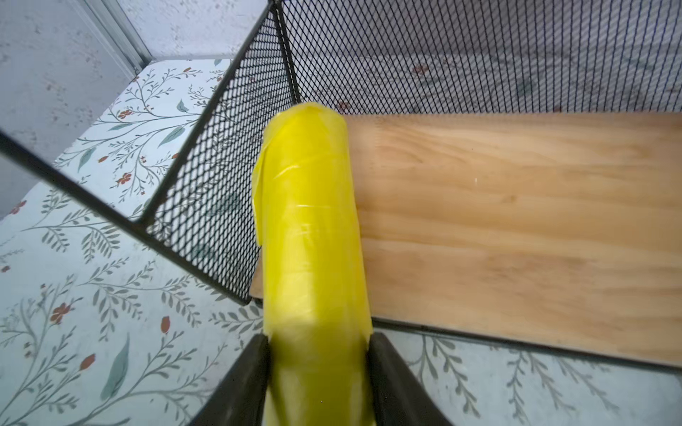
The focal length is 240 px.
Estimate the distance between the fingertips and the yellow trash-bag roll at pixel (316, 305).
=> ~1.0 inches
